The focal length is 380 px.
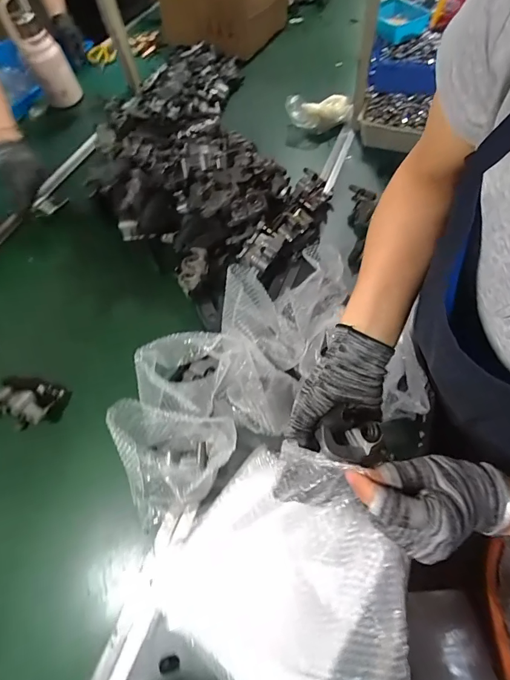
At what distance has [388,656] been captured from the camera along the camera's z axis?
32.7 cm

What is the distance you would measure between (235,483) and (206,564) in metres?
0.09

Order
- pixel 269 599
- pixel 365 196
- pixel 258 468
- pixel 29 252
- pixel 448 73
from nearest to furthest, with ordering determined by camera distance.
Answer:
pixel 448 73 → pixel 269 599 → pixel 258 468 → pixel 365 196 → pixel 29 252

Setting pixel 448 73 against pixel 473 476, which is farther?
pixel 473 476

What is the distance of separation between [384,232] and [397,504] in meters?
0.25

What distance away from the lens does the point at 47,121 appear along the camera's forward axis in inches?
44.45

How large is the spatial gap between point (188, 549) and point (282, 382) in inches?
9.21

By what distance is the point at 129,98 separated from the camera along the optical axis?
1047 millimetres

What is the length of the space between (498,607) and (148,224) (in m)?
1.03

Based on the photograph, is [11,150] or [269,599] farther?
[11,150]

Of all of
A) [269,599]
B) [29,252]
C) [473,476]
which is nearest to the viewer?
[473,476]

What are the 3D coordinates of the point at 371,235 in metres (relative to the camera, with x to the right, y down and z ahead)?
(0.124, -0.111, 0.388)

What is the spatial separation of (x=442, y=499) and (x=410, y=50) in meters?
0.88

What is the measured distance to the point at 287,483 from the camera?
338 mm

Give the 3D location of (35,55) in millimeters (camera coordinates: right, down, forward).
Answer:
(-553, -724, 949)

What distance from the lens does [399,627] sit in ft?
1.10

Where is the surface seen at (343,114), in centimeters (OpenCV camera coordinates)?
(21.9, -55.6, 88.9)

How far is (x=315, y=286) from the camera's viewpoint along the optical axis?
55.6cm

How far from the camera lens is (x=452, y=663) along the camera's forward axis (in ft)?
2.61

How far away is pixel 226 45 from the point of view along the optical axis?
1.06 meters

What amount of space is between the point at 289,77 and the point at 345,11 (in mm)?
346

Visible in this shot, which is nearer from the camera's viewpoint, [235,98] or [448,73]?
[448,73]

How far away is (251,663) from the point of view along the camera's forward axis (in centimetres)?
42.0
